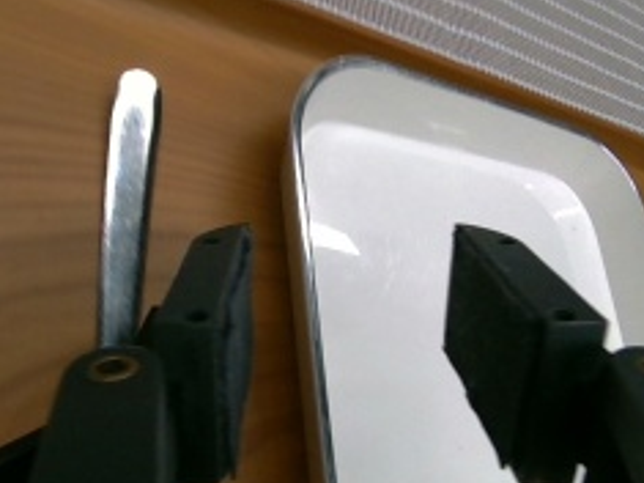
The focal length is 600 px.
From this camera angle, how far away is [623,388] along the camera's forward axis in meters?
0.07

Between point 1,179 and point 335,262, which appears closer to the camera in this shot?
point 1,179

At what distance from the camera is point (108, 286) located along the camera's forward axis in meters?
0.11

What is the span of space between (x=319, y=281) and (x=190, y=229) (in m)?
0.03

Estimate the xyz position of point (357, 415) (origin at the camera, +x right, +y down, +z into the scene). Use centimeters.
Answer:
(0.8, 4.1, 13.9)

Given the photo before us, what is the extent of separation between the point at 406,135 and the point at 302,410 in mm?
89

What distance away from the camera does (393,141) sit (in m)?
0.17

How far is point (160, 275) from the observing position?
121 mm

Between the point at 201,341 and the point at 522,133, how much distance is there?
15.7 cm

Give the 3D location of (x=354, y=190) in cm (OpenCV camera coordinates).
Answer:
(0.9, -1.3, 16.0)

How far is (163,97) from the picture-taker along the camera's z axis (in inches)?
5.30

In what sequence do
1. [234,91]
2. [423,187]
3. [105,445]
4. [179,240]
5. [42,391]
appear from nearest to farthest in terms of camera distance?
[105,445], [42,391], [179,240], [234,91], [423,187]

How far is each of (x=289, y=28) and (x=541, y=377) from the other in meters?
0.12

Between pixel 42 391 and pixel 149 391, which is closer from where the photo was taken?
pixel 149 391

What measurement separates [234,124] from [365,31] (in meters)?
0.05

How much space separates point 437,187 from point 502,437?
10.5cm

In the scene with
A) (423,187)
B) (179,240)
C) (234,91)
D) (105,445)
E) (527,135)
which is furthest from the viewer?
(527,135)

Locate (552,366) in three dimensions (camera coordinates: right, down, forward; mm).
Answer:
(30, 16, 77)

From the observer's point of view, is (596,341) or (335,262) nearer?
(596,341)

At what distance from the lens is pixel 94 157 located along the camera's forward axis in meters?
0.12

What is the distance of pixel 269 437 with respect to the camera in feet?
0.41

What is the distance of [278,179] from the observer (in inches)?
5.76

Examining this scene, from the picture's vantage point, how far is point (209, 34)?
14.7cm
